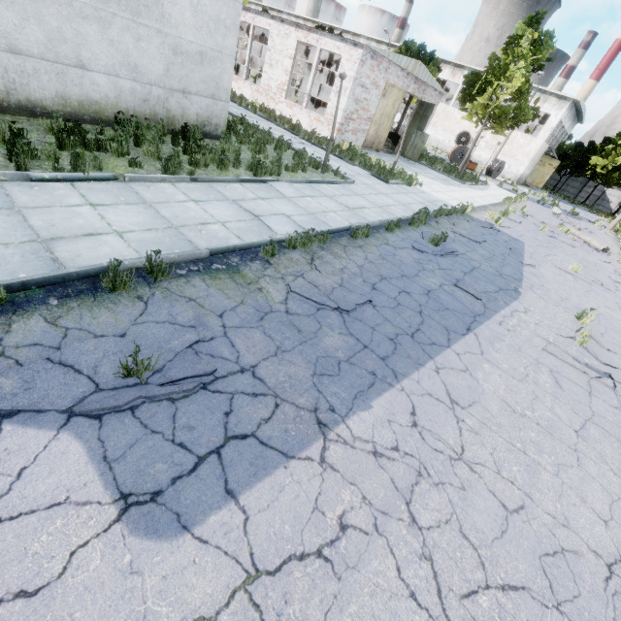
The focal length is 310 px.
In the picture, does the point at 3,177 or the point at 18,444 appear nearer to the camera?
the point at 18,444

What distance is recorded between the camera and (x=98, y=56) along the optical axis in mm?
7977

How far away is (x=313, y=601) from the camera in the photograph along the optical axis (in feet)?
7.56

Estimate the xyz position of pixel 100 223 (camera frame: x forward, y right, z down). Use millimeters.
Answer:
(5172, -3499, -1447)

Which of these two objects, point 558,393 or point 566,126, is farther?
point 566,126

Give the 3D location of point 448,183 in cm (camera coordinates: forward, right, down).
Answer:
(2200, 980, -897)

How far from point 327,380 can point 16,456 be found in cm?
300

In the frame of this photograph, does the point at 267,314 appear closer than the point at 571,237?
Yes

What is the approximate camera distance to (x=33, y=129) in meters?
7.25

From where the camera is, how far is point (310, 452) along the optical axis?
3.20 m

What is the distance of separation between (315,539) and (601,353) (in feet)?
27.2

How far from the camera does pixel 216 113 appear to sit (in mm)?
11008

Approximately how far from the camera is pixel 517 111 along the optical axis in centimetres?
2572

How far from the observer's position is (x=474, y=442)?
13.1 ft

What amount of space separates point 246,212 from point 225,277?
2.85 metres

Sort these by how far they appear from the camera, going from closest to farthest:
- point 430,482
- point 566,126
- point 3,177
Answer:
point 430,482, point 3,177, point 566,126

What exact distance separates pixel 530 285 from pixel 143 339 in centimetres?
1083

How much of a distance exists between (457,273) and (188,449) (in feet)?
26.5

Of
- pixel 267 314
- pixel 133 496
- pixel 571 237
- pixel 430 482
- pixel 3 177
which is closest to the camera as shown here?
pixel 133 496

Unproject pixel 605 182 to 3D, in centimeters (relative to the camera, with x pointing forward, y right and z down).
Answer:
(4631, 4407, -1903)

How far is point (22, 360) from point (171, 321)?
141cm

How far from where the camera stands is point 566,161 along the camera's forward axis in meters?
47.2

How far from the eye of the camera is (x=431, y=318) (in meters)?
6.16
